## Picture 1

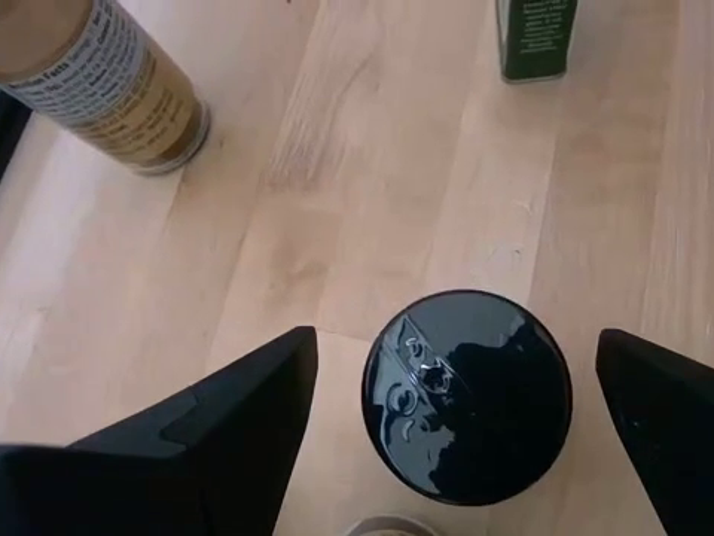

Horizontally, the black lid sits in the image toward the right.
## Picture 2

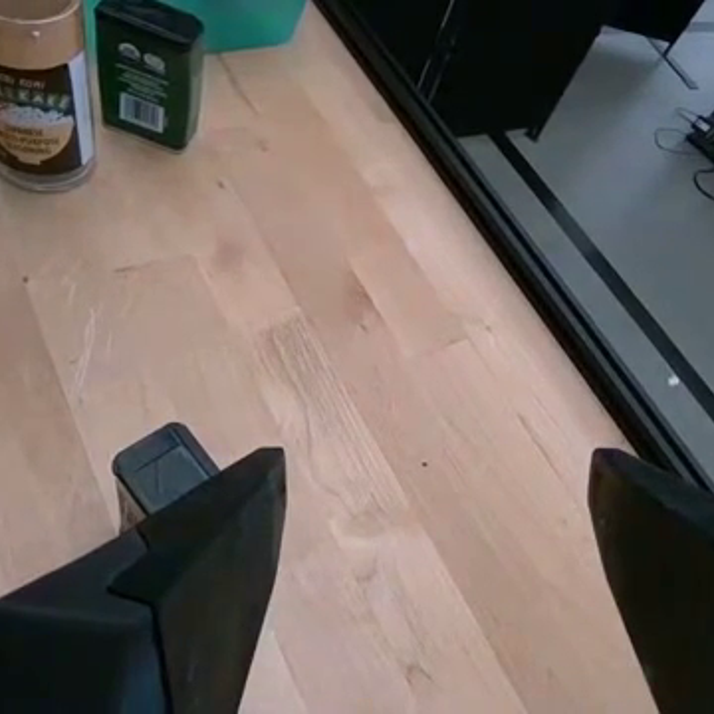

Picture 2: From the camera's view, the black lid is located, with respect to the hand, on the left.
